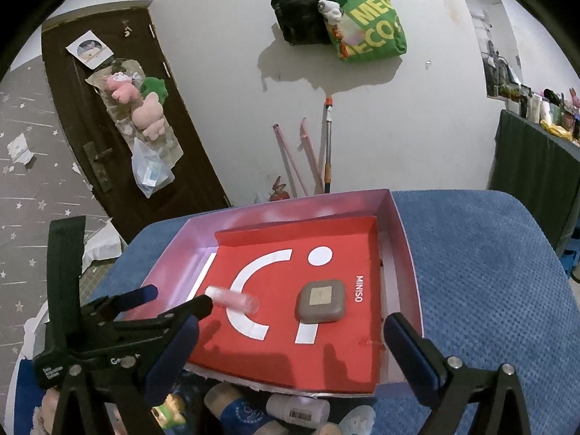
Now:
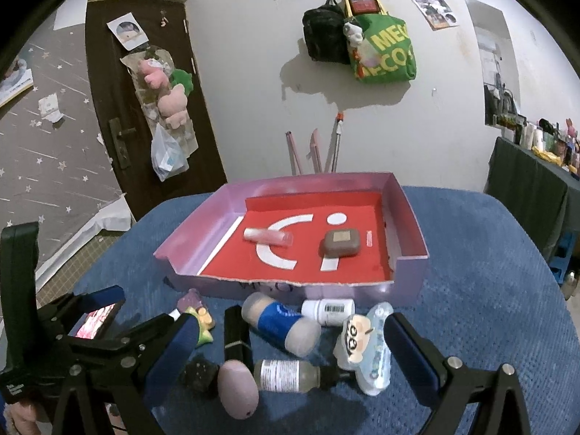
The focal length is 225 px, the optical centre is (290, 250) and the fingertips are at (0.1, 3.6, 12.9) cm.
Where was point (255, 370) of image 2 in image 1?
out of view
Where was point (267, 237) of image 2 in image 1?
[229, 301]
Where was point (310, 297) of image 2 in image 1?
[275, 394]
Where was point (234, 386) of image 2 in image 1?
out of view
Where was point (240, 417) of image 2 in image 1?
out of view
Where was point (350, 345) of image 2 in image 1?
out of view
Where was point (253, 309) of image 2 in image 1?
[216, 403]
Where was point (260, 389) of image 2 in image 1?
out of view
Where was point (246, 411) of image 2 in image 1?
out of view
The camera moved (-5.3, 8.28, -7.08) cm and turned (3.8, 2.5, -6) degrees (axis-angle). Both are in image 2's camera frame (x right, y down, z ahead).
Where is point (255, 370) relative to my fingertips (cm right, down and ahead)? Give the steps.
Match in image 1: out of view, so can't triangulate
Depth by eye ≈ 16.7 cm
Right of the camera ≈ -3.0 cm
Down from the camera ≈ 10.1 cm
From the fingertips = (right, down, depth) − fingertips = (-3.0, 10.1, 16.7) − (0.1, 3.6, 12.9) = (-3.1, 6.5, 3.8) cm
Between the fingers? no
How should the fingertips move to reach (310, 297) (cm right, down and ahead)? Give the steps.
Match in image 1: (275, 394)
Lens distortion: too large to triangulate
Depth by eye ≈ 22.3 cm
Right of the camera ≈ 1.9 cm
Down from the camera ≈ 4.8 cm
From the fingertips = (right, down, depth) − fingertips = (1.9, 4.8, 22.3) − (0.1, 3.6, 12.9) = (1.8, 1.2, 9.4) cm
Between the fingers? no
